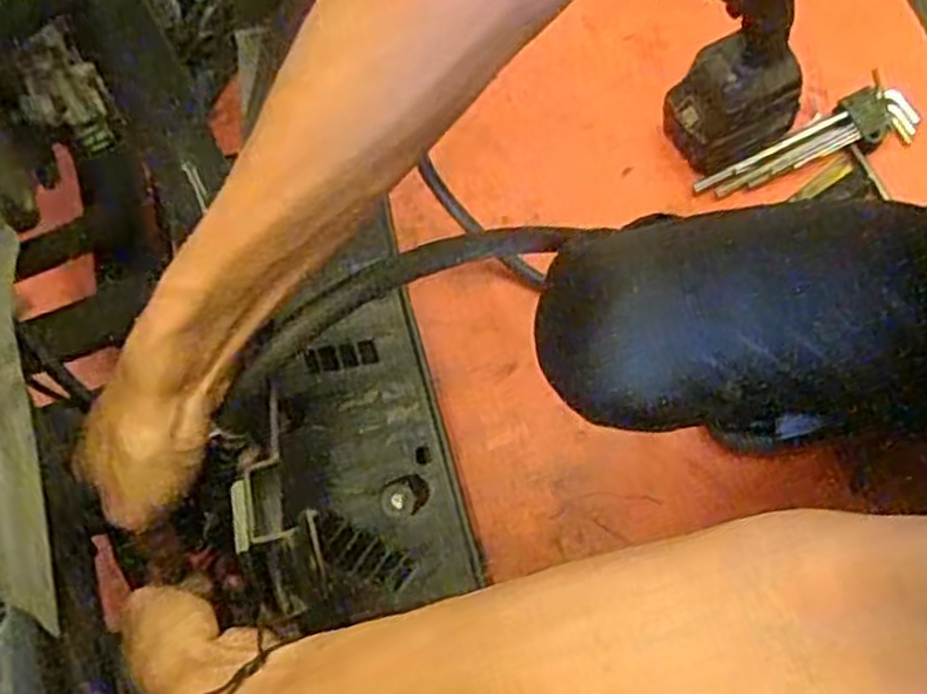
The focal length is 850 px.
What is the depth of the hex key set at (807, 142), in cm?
81.3
